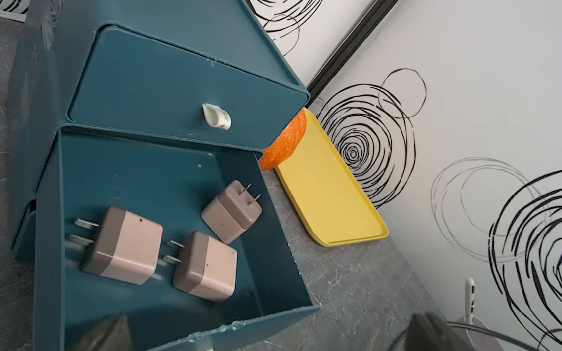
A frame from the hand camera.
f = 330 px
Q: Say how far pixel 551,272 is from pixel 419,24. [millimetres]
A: 549 millimetres.
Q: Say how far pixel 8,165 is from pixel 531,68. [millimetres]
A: 852 millimetres.
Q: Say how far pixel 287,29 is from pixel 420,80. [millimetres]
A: 339 millimetres.
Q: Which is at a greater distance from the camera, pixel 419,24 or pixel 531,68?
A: Pixel 419,24.
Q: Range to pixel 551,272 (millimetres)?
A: 644 millimetres.
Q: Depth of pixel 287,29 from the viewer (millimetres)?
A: 776 millimetres.
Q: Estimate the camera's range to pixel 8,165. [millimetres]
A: 317 millimetres.
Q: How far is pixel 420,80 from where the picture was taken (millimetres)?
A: 790 millimetres.
